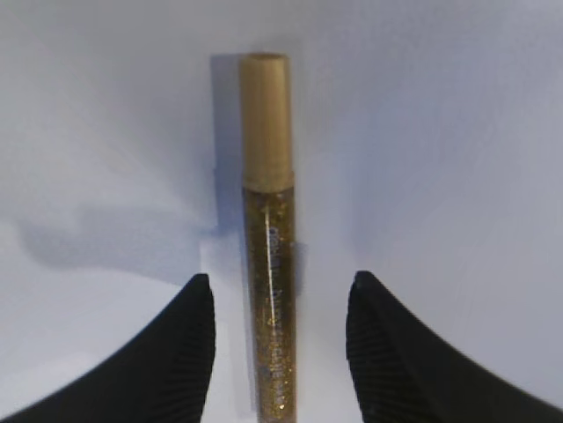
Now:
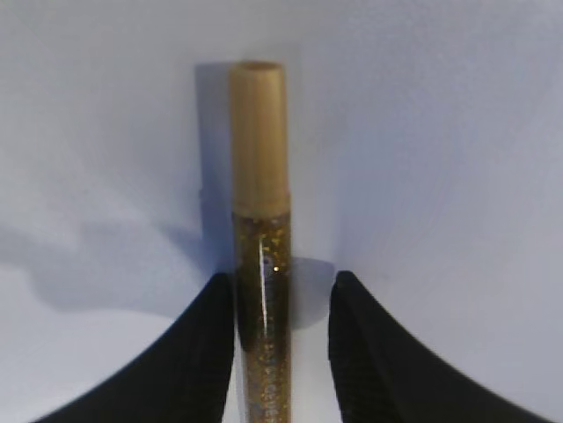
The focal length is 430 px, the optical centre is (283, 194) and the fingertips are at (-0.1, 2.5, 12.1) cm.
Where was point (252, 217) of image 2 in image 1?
[260, 191]
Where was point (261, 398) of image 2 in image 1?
[268, 361]
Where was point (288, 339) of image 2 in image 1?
[293, 305]
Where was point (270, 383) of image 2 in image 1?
[277, 347]
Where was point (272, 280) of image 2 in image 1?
[277, 248]
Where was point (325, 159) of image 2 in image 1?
[329, 143]
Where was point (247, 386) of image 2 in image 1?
[256, 350]
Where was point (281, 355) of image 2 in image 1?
[286, 320]
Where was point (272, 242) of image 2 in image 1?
[277, 214]
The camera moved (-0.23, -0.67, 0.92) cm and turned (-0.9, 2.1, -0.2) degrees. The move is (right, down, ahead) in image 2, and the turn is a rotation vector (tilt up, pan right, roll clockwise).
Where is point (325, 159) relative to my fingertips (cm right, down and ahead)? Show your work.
Match in image 1: (329, 143)
Lens distortion: small
With the camera's turn undone = (329, 143) rotated by (0.9, -2.1, 0.2) degrees = (313, 136)
Parallax in y = 136 - 159 = -23 px
Pixels from centre = 136 - 194 = -58 px
Depth = (focal length * move down - pixels from centre * move ahead) / parallax = (430 * (-0.67) - (-58) * 0.92) / (-23) = (-288.1 - (-53.36)) / (-23) = -234.74 / (-23) = 10.2 cm
Right of the camera = (x - centre x) * depth / focal length = (325 - 283) * 10.2 / 430 = 1.0 cm
Down from the camera = (y - centre y) * depth / focal length = (159 - 194) * 10.2 / 430 = -0.8 cm
Offset = (right, down, depth) - fingertips = (1.0, -0.8, 10.2) - (-0.1, 2.5, 12.1) = (1.1, -3.3, -1.9) cm
Would closing now pinch that exact spot? no
